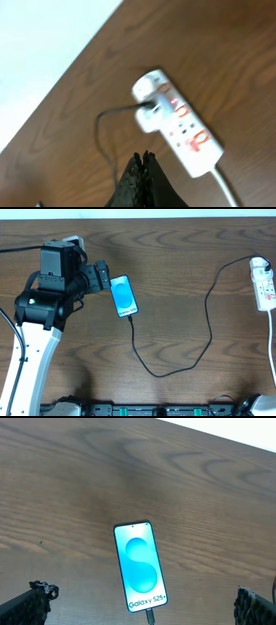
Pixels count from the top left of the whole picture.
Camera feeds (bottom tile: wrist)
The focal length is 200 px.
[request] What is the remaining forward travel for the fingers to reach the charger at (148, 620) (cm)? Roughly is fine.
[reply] 18 centimeters
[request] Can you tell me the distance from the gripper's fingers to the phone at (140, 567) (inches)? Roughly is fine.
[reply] 11 inches
